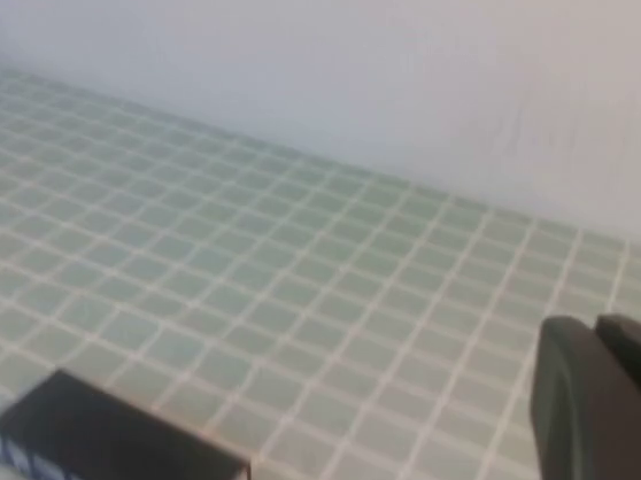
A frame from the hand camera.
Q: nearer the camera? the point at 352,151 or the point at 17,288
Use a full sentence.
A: Between the point at 17,288 and the point at 352,151, the nearer to the camera turns out to be the point at 17,288.
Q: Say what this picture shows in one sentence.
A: A pale green surface with a grid of lighter lines meets a plain whitish wall, with dark objects partly in view at the bottom left and the right edge.
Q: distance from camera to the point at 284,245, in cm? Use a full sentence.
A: The distance between the lens and the point at 284,245 is 71.3 cm.
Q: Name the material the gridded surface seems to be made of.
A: Probably ceramic tile
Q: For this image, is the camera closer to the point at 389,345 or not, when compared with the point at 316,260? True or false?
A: True
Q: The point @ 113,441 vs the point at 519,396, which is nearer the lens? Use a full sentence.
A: Between the point @ 113,441 and the point at 519,396, the one more in the foreground is the point @ 113,441.
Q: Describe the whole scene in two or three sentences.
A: A mostly empty, pale green surface divided into squares by lighter lines stretches back to a plain, light-coloured wall. A black object with a light, ridged-looking lower edge is partly in view at the bottom left, and dark, rounded shapes, perhaps part of the gripper, stick up at the lower right. The picture is rather soft and blurry.
